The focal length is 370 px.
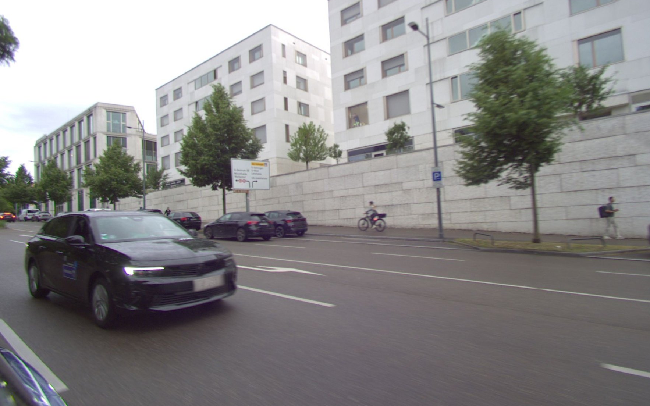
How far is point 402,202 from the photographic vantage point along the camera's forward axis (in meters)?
23.5

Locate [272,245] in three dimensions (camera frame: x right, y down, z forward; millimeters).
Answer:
(-2384, 1837, 16563)

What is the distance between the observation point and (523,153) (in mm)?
13625

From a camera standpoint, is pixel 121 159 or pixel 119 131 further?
pixel 119 131

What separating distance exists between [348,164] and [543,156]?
47.9 ft

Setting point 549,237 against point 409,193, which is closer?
point 549,237

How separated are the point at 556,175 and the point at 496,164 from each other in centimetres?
752

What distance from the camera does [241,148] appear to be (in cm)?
2446

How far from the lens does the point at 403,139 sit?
80.1 feet

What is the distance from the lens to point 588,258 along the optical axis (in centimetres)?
1123

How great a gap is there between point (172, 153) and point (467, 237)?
1779 inches

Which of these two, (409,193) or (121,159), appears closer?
(409,193)

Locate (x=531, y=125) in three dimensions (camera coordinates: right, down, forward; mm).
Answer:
(6693, -2428, 11874)

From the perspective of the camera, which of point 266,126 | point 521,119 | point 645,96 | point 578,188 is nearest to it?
point 521,119

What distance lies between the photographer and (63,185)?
158 ft

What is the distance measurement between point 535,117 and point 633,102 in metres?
13.7

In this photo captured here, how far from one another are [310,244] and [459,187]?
9634 millimetres

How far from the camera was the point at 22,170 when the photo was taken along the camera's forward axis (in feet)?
204

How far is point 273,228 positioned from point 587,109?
16627 mm

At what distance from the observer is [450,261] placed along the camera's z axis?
1033 centimetres

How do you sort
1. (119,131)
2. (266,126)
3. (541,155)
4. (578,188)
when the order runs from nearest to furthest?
(541,155), (578,188), (266,126), (119,131)

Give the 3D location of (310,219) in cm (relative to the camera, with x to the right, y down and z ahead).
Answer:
(-113, 123, 2839)

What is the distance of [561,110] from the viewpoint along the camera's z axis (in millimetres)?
11295
